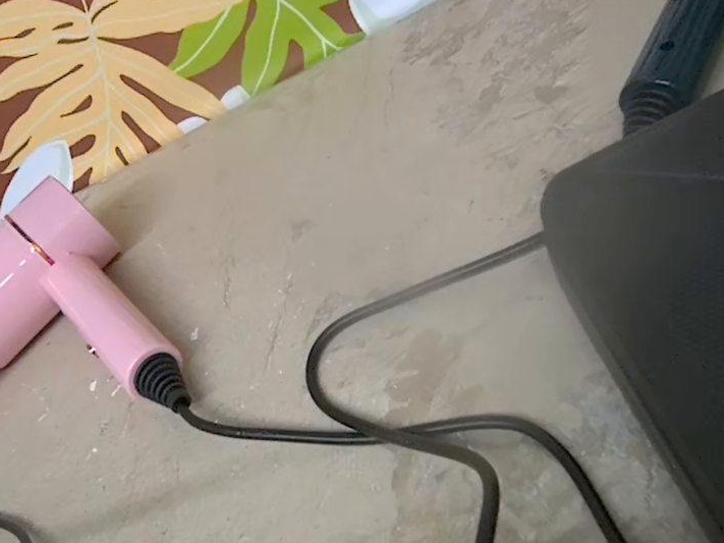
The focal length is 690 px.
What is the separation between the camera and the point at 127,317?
366 millimetres

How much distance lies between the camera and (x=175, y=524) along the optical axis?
0.304 metres

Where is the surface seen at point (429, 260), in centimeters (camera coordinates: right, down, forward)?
(3.2, -0.5, 34.6)

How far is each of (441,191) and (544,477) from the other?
0.549ft

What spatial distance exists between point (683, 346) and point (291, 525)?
0.165 metres

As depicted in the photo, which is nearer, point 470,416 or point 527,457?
point 527,457

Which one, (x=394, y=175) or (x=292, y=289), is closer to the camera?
(x=292, y=289)

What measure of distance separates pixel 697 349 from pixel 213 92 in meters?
0.488

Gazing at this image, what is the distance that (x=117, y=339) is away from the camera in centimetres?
35.5

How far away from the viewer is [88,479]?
1.133 ft

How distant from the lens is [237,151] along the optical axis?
1.659 ft

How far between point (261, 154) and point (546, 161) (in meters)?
0.212

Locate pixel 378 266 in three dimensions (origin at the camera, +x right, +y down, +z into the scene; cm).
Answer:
(0.7, -0.2, 35.9)

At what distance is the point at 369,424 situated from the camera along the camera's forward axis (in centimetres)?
29.0

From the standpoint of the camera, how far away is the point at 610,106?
0.362 meters

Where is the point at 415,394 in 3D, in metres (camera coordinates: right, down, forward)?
(0.022, 0.050, 0.296)

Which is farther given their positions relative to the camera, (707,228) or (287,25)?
(287,25)

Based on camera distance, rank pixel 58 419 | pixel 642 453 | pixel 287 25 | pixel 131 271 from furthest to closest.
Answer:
pixel 287 25, pixel 131 271, pixel 58 419, pixel 642 453

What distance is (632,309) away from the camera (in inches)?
8.15

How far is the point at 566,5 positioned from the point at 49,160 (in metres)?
0.453

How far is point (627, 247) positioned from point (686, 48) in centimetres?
14.2

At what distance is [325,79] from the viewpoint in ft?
1.703

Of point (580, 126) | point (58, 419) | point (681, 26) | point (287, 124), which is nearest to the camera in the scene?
point (681, 26)
